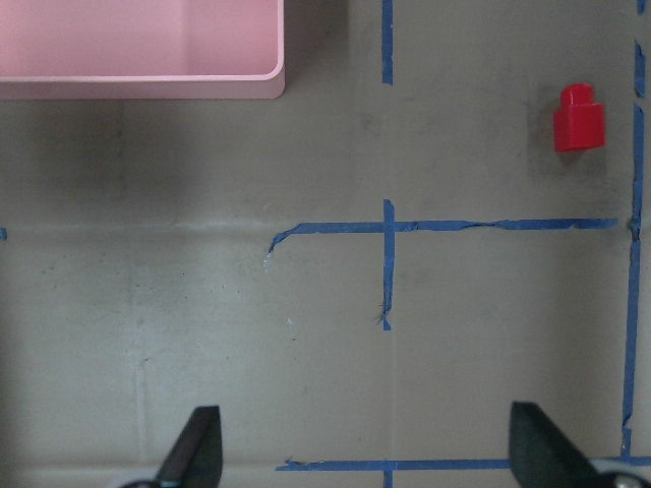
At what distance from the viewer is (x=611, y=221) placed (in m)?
0.455

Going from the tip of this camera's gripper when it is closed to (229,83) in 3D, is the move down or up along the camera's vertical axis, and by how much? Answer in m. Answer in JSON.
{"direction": "up", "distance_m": 0.180}

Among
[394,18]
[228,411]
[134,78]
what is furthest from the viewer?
[228,411]

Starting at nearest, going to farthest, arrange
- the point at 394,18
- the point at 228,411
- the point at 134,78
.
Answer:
the point at 134,78, the point at 394,18, the point at 228,411

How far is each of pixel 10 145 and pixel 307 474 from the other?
1.425ft

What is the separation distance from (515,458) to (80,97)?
0.443 metres

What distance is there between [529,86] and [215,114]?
0.974ft

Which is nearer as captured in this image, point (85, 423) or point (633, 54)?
point (633, 54)

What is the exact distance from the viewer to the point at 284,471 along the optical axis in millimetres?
479

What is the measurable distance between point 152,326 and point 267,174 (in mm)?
188

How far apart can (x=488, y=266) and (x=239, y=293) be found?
0.800 feet

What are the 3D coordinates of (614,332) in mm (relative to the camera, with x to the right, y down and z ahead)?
(283, 88, 464)

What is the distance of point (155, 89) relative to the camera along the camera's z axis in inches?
15.31

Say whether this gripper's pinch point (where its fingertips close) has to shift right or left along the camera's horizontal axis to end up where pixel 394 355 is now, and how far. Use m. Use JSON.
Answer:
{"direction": "right", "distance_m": 0.054}

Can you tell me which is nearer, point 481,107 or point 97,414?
point 481,107

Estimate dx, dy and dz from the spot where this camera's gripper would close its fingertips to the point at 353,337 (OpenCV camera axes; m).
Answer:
(0.014, 0.034, 0.306)

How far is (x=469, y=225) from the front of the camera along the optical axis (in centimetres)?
45.6

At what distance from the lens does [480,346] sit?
1.530 feet

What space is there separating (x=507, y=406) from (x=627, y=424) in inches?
4.87

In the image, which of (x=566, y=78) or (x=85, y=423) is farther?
(x=85, y=423)

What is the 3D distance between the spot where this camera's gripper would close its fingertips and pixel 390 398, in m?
0.330

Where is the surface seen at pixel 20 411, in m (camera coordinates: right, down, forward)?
(-0.310, 0.169, 0.475)

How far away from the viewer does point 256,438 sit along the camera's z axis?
47.6 centimetres

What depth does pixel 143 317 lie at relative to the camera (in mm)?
466

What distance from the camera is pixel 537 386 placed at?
470mm

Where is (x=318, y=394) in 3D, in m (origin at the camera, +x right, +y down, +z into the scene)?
(-0.009, 0.151, 0.472)

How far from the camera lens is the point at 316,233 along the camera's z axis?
45.7cm
